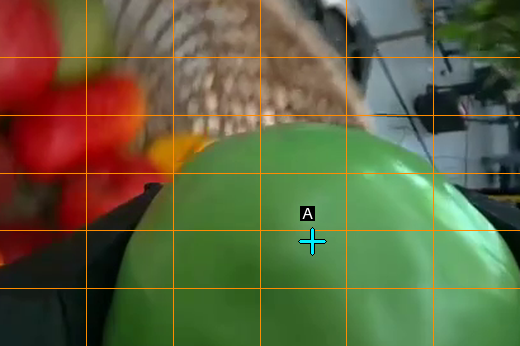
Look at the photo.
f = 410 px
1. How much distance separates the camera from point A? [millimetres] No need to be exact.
72mm
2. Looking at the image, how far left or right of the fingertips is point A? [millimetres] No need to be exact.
Left: 4mm
